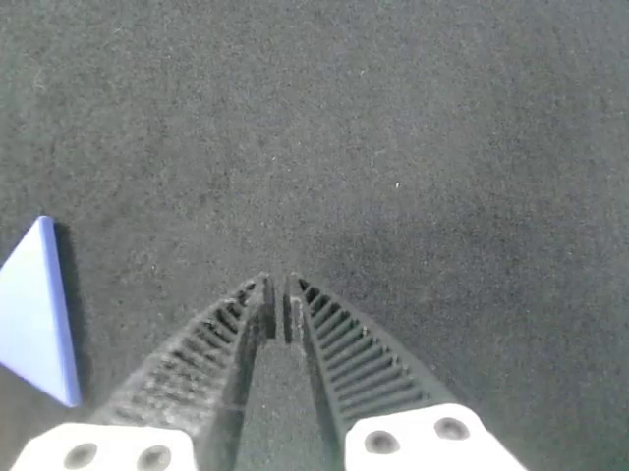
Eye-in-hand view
range point (x=568, y=45) to point (x=496, y=20) (inches): 1.2
lens-to-point (x=568, y=45) distance (inches): 7.0
direct distance point (x=340, y=398)–point (x=60, y=440) (inches): 1.9
